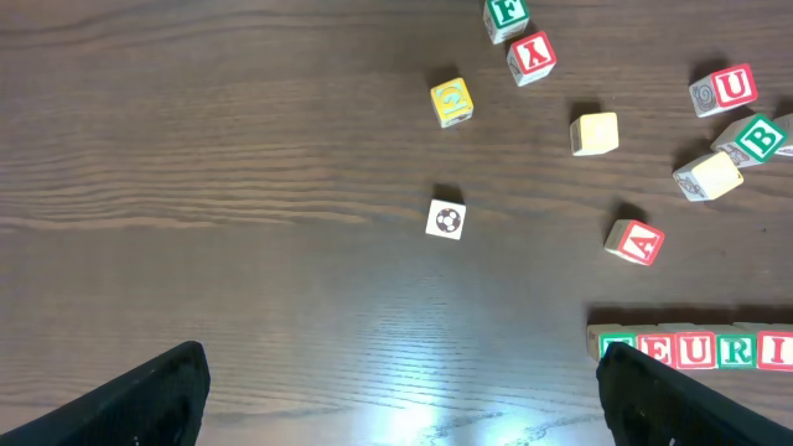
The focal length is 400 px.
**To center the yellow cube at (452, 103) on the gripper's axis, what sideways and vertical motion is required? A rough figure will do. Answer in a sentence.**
To aim the arm at the yellow cube at (452, 103), jog it 5 centimeters right and 1 centimeter up.

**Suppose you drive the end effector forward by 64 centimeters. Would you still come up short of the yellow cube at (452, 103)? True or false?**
false

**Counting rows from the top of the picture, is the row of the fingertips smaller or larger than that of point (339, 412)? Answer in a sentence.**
The row number is smaller for the fingertips.

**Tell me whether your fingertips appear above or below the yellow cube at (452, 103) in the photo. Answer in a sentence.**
In the photo, the fingertips are below the yellow cube at (452, 103).

